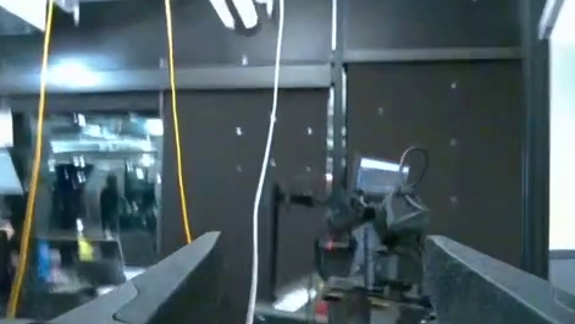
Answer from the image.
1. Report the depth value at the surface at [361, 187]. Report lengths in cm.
68.6 centimeters
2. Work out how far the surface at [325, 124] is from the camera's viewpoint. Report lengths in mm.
2981 millimeters
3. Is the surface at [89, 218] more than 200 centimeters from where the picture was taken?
yes
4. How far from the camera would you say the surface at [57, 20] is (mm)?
3042 millimeters
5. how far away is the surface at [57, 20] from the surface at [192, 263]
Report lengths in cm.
361.1 centimeters
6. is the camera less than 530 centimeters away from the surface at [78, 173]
yes
